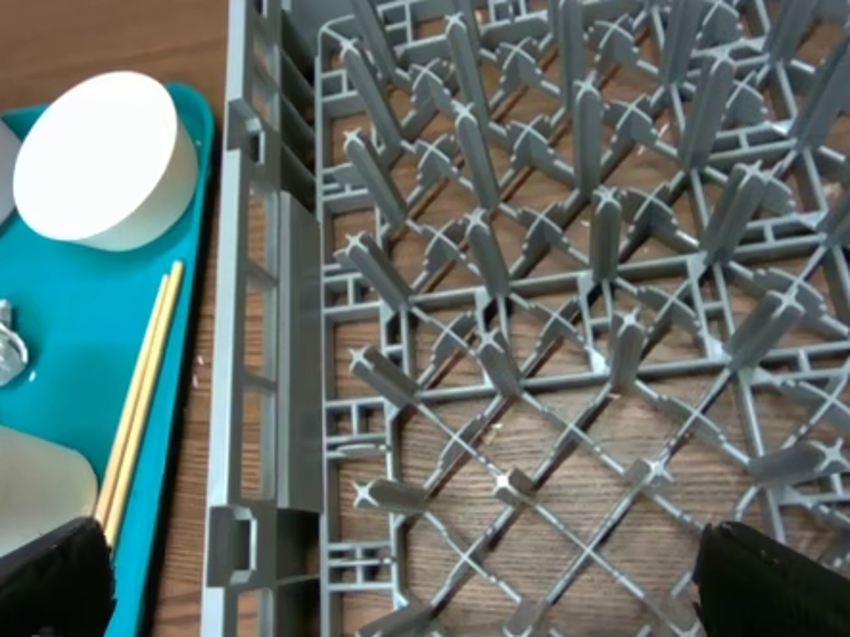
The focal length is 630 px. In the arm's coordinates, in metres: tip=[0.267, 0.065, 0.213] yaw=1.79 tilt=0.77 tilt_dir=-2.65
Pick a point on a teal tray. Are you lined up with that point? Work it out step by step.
Teal tray: pixel (79, 290)
Where the gripper would land, going straight down: (519, 535)
Offset right in the picture ≈ -0.285 m
Offset up in the picture ≈ 0.152 m
Picture right, in the arm's axes = (cos(yaw), sin(yaw)) = (cos(1.79), sin(1.79)) = (-0.217, 0.976)
Picture up, in the arm's axes = (-sin(yaw), cos(yaw)) = (-0.976, -0.217)
Move = offset right · picture right + offset up · picture up = -0.285 · (-0.217, 0.976) + 0.152 · (-0.976, -0.217) = (-0.087, -0.311) m
Target = tip + move = (0.267, 0.065) + (-0.087, -0.311) = (0.180, -0.246) m
Distance to move = √((-0.087)² + (-0.311)²) = 0.323 m
Lined up (within 0.02 m)? 0.323 ≥ 0.02, so no
